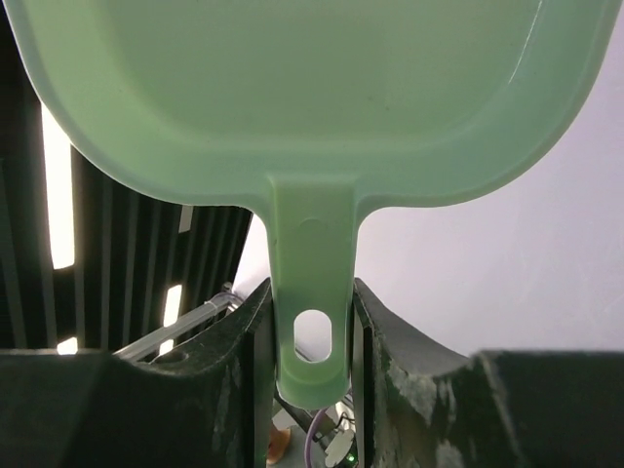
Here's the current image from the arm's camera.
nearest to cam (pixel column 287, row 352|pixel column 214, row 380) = pixel column 214, row 380
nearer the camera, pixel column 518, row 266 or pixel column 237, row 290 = pixel column 518, row 266
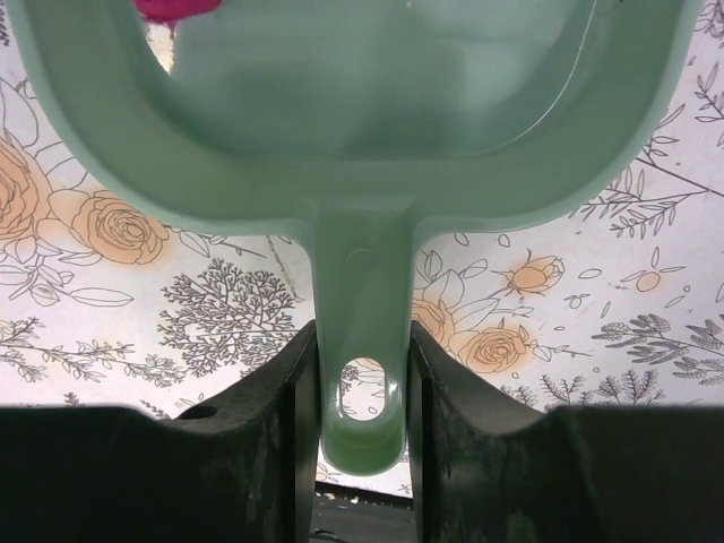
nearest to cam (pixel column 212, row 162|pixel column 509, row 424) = pixel column 509, row 424
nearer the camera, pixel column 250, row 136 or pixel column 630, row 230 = pixel column 250, row 136
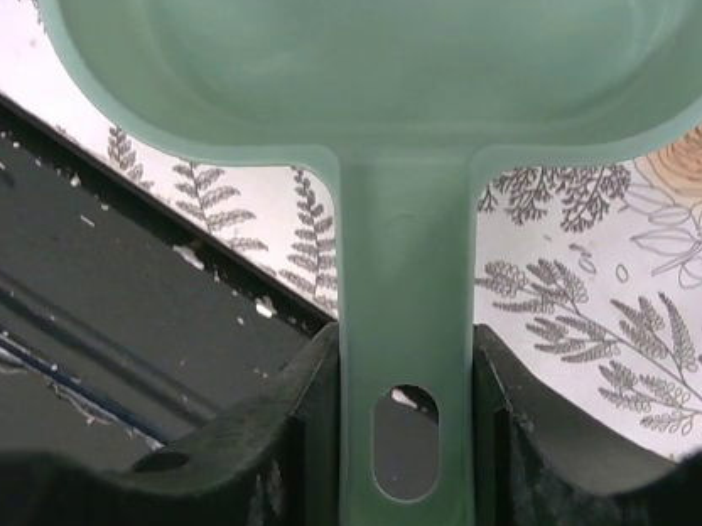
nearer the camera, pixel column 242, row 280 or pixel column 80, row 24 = pixel column 80, row 24
